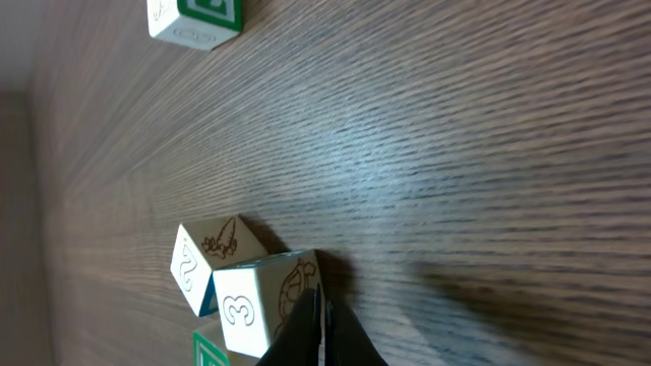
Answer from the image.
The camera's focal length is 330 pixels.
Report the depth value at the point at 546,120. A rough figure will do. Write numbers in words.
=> Seventy-five millimetres
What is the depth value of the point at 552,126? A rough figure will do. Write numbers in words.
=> Seventy-four millimetres
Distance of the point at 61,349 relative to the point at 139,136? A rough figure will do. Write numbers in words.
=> Six hundred millimetres
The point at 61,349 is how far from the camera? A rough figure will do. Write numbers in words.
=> Six hundred four millimetres
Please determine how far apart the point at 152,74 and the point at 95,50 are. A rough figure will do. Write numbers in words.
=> One hundred forty-nine millimetres
